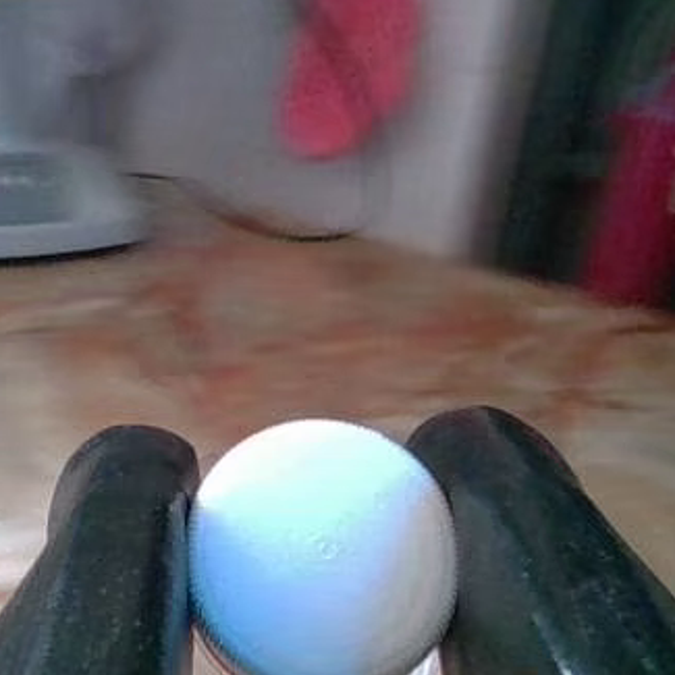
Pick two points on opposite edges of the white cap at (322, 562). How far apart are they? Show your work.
Real size ≈ 2.6 cm
Edges: (192, 562), (453, 562)
Apparent size = 453 - 192 = 261 px
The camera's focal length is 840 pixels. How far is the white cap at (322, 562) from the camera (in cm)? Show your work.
Depth = focal length × real size / apparent size = 840 × 2.6 / 261 = 8.4 cm
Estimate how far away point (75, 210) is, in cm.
74.3
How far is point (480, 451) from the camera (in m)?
0.089
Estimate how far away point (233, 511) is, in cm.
8.4
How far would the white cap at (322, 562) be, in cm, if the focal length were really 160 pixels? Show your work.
Depth = focal length × real size / apparent size = 160 × 2.6 / 261 = 1.6 cm
